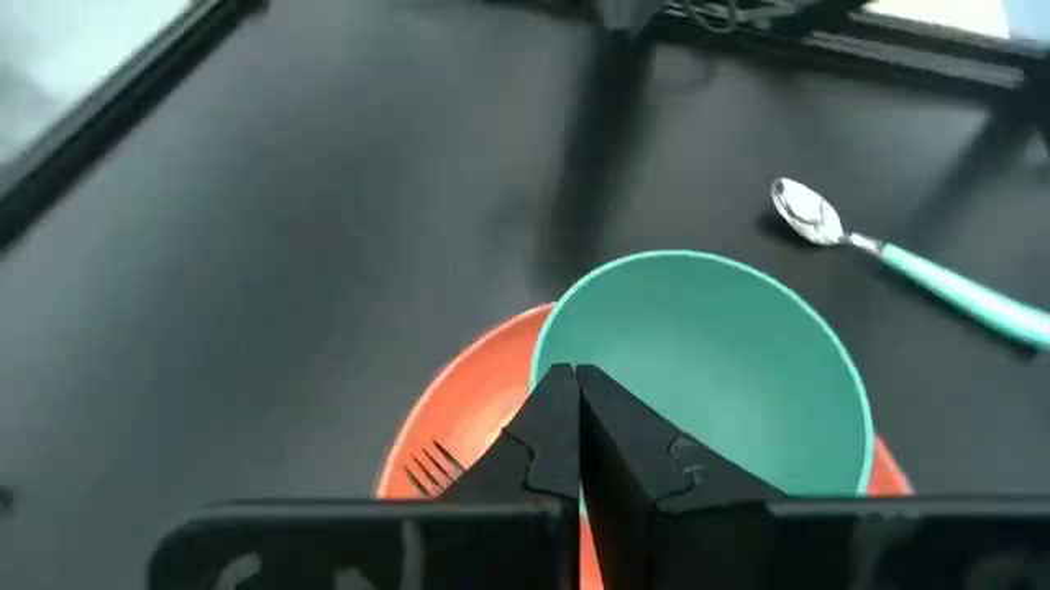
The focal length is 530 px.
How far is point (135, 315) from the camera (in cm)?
34.5
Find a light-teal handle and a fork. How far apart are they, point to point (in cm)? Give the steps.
Light-teal handle: at (1004, 313), depth ≈ 34.8 cm
Fork: at (424, 474), depth ≈ 27.5 cm
Difference in the image plane ≈ 37.9 cm
Depth difference = 34.8 - 27.5 = 7.3 cm
Distance = √(difference in the image plane² + depth difference²) = √(37.9² + 7.3²) = 38.6 cm
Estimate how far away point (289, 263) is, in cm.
37.1
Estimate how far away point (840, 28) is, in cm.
52.8
